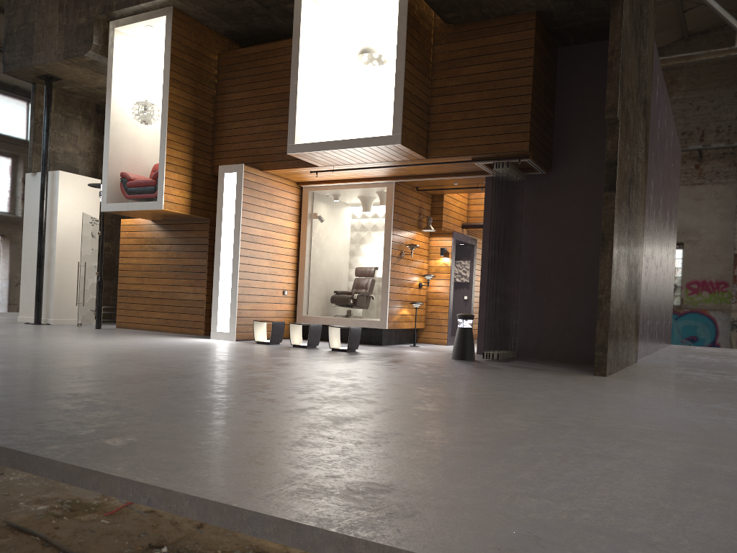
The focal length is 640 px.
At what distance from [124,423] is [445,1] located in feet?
25.2

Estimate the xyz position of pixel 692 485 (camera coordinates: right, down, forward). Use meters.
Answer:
(1.50, 0.82, 2.96)

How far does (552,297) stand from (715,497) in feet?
25.5

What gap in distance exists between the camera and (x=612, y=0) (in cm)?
789

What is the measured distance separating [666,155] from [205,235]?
10.4 m

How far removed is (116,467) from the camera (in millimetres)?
2773

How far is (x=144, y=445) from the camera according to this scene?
321cm

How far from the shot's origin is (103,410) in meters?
4.10

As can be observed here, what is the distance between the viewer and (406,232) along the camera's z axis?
12143mm

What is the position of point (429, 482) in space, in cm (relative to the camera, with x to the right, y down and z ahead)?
(27, 76, 280)

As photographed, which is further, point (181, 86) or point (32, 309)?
point (32, 309)

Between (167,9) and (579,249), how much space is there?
8.12 m

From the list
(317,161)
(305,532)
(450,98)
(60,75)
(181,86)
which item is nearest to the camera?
(305,532)

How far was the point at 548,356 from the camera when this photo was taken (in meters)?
10.3

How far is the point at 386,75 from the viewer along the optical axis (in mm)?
11178

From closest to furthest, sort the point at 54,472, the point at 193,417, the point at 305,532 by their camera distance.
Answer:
1. the point at 305,532
2. the point at 54,472
3. the point at 193,417

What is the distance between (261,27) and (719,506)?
1142cm

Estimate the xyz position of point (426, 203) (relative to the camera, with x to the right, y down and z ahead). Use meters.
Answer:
(1.17, -2.12, 12.89)

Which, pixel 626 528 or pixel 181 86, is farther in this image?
pixel 181 86

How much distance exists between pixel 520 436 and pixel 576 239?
6.95 meters

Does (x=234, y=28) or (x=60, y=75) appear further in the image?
(x=60, y=75)

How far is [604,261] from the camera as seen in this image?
805cm

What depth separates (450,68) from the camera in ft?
32.1
